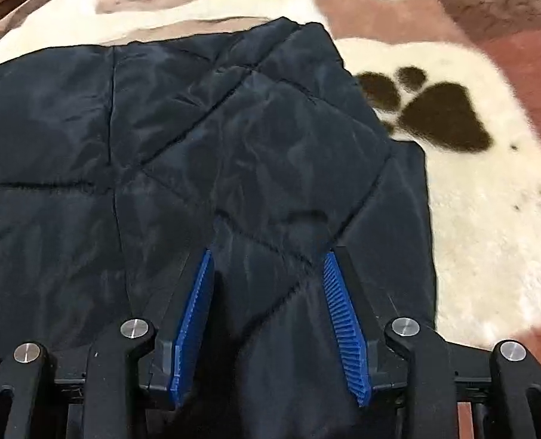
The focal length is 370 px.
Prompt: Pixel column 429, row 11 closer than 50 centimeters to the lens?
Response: Yes

